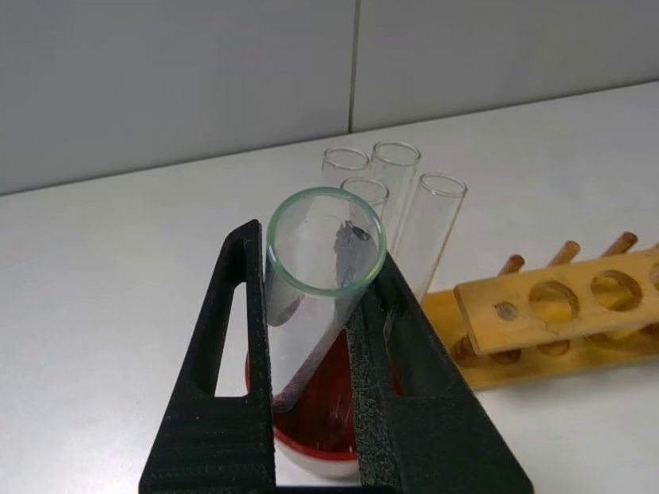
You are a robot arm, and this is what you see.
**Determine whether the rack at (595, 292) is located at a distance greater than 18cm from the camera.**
yes

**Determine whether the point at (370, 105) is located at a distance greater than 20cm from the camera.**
yes

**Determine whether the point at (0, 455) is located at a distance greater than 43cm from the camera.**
no

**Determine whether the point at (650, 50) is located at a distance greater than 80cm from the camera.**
no

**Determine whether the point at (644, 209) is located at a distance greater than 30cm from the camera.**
yes

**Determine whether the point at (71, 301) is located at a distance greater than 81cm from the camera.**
no

